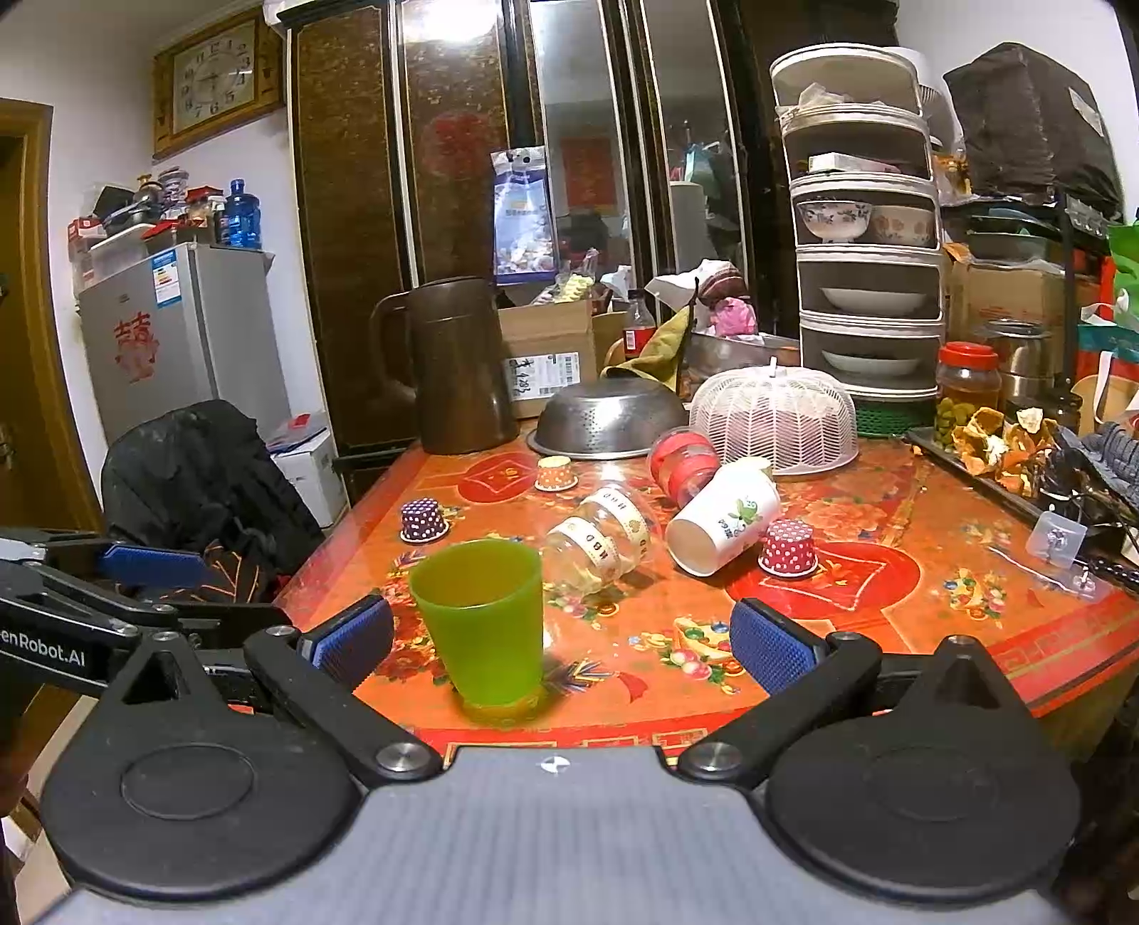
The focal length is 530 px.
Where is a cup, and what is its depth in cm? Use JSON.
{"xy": [481, 627], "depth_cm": 26.3}
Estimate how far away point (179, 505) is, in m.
1.024
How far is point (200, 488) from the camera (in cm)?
106.8
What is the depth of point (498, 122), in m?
1.179
